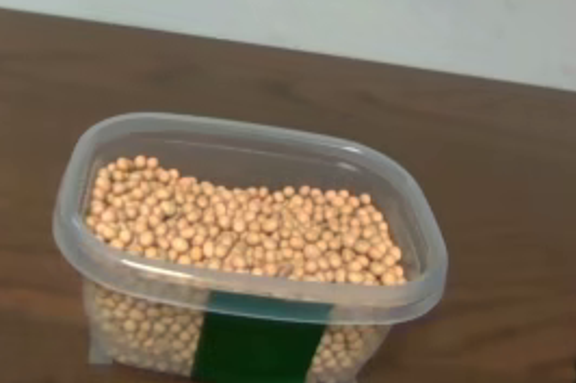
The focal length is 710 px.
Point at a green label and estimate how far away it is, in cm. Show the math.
Position in the image: (252, 360)
Edge pixels: (201, 329), (313, 355)
Apparent span = sqrt((313 - 201)**2 + (355 - 329)**2) = 115 px
Real span ~ 4.7 cm
Depth = focal length * real span / apparent span = 710 * 4.7 / 115 = 29.0 cm
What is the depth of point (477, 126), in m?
0.56
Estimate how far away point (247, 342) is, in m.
0.28
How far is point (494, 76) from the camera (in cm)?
65.7
